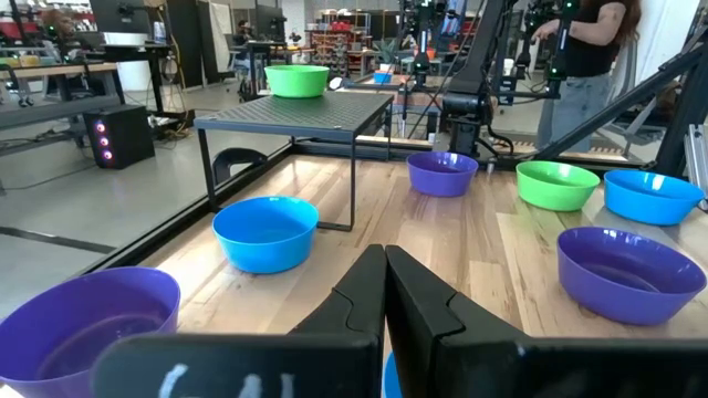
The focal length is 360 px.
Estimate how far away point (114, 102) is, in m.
3.495
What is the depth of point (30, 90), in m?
3.291
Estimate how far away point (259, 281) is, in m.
0.375
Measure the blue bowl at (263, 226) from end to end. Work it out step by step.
Actual span ~ 10.7 cm
Edge pixels: (216, 234), (313, 234)
Apparent span = 313 - 216 = 97 px
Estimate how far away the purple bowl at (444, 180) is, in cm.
56.5
